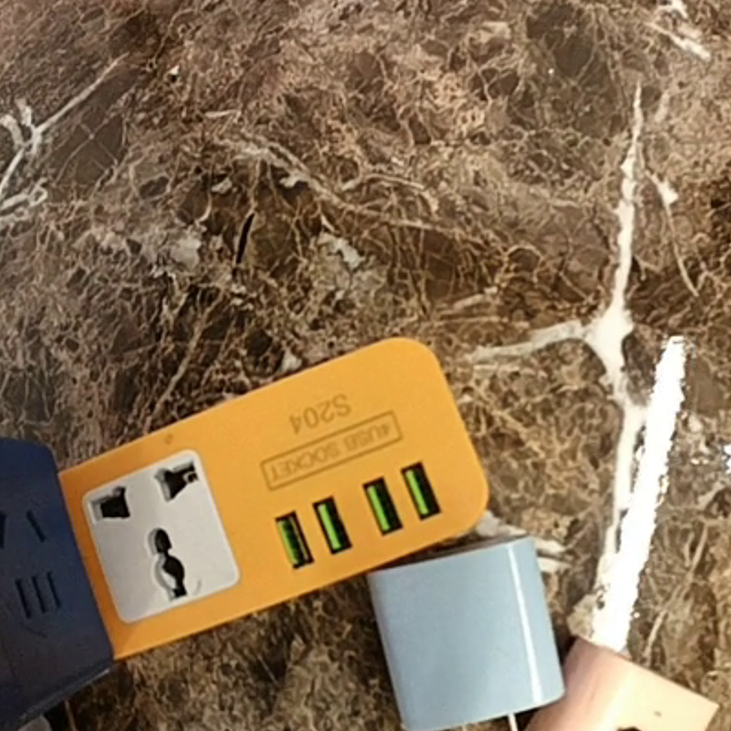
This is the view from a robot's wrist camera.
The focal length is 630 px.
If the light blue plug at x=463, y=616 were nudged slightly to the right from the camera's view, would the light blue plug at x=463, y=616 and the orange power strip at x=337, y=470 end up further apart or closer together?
further apart

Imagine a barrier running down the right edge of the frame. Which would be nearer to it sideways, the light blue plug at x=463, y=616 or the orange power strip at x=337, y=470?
the light blue plug

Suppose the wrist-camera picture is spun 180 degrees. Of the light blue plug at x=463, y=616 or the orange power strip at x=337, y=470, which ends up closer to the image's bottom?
the orange power strip

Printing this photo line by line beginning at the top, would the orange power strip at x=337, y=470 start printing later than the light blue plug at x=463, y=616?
no

